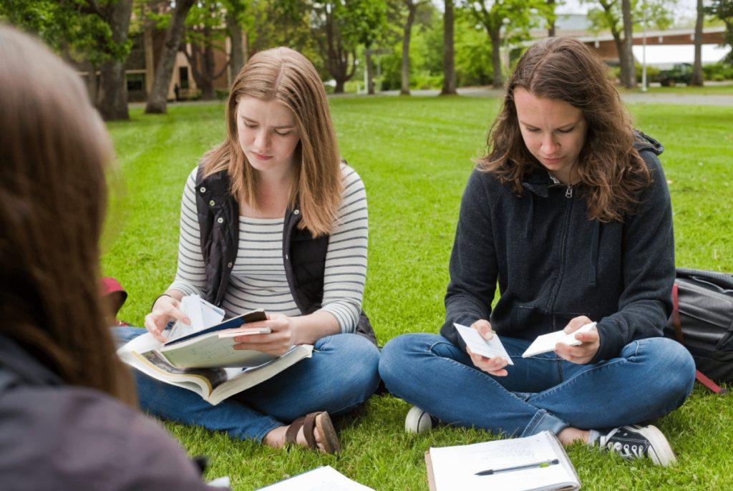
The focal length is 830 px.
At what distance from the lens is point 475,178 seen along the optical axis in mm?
3143

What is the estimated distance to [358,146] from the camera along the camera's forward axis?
42.2 ft

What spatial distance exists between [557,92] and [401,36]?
4591cm

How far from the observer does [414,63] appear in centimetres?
5838

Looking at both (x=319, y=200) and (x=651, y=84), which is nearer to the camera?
(x=319, y=200)

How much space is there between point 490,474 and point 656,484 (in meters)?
0.53

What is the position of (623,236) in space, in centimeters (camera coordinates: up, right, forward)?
(3, 91, 295)

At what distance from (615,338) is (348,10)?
16.2 metres

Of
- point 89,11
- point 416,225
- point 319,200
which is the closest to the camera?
point 319,200

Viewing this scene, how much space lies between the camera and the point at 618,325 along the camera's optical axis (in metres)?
2.77

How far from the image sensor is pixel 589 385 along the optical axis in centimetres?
280

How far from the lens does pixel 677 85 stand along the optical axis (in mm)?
39219

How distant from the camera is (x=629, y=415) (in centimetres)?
276

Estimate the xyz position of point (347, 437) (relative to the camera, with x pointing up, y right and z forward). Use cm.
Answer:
(-69, -7, 299)

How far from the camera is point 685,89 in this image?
3256 centimetres

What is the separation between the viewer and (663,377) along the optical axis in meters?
2.72

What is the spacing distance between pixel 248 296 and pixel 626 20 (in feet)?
97.0

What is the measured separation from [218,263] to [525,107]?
1305mm

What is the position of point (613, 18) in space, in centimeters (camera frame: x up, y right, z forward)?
(1048, 1141, 3856)

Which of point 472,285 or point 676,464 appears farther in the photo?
point 472,285

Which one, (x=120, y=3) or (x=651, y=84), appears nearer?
(x=120, y=3)

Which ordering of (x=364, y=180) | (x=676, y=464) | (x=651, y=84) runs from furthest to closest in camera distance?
(x=651, y=84) → (x=364, y=180) → (x=676, y=464)

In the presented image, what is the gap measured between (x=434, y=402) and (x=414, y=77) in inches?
2005
